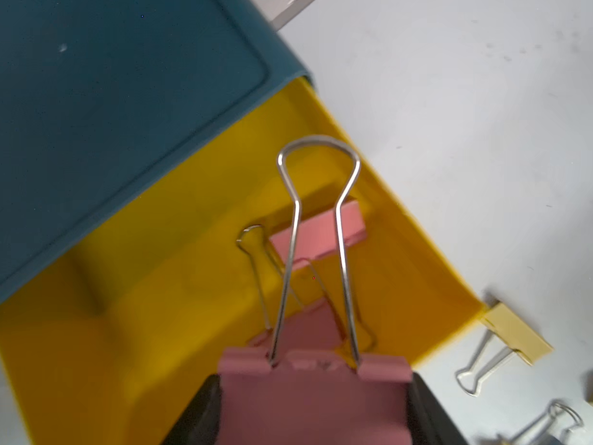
- Checking: how far is the surface at (258, 385) from my camera right now? I need it in inches. No need to be exact. Leave out the unit.
= 3
- Could you estimate how far the surface at (332, 12) is from the camera? I need it in inches. No need to be exact. Leave out the unit.
= 16
- Could you estimate how far the surface at (194, 51) is from the camera? I need it in inches. No need to be exact. Leave out the unit.
= 6
